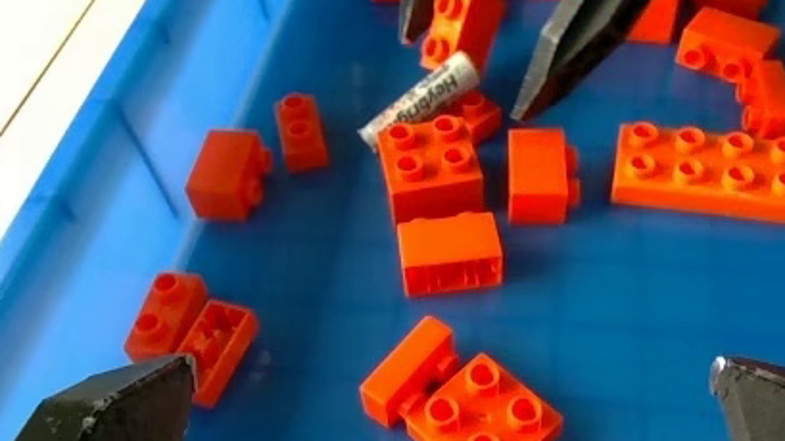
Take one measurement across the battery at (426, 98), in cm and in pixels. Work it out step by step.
True size ≈ 4.5 cm
Opposite edges: (367, 143), (473, 64)
Apparent size = √((473 − 367)² + (143 − 64)²) = 132 px
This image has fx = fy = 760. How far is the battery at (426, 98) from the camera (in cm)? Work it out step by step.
Distance from the camera = focal length × true size ÷ apparent size = 760 × 4.5 ÷ 132 = 25.9 cm
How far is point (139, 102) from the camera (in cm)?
22.7
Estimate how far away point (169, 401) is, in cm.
8.9
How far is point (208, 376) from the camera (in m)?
0.21
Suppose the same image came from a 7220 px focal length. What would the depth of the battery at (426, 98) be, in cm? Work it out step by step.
Distance from the camera = focal length × true size ÷ apparent size = 7220 × 4.5 ÷ 132 = 246.1 cm
